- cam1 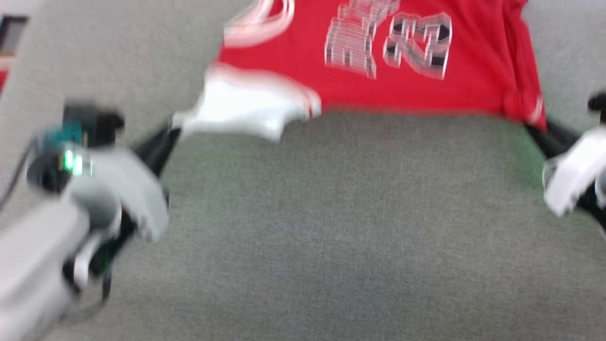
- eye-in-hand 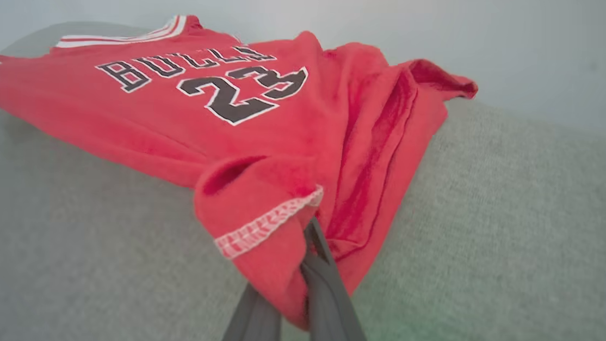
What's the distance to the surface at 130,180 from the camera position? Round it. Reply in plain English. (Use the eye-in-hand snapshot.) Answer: Around 7 inches.
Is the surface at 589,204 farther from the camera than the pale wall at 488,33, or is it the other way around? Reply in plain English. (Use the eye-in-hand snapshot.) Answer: the pale wall at 488,33
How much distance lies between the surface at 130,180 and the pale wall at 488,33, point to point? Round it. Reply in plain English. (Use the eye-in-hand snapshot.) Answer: It comes to 15 inches.
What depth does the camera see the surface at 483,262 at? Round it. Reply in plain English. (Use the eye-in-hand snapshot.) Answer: Maybe 6 inches.
